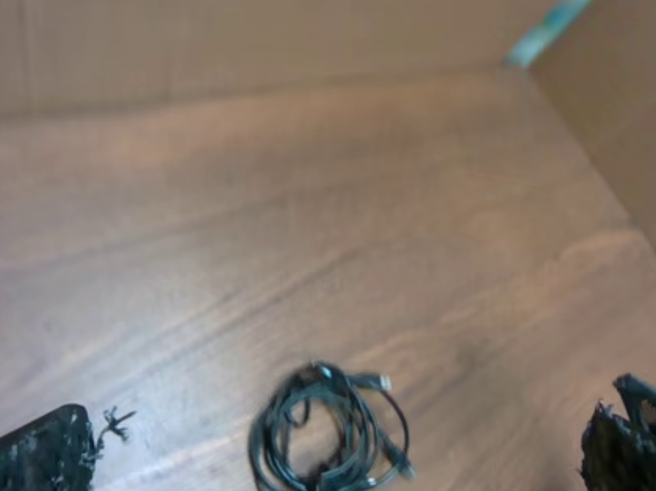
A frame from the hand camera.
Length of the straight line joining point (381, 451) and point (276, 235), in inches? 10.5
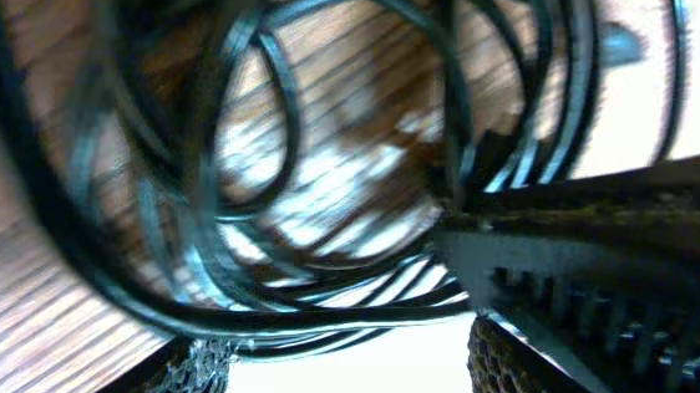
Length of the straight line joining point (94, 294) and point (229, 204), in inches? 1.5
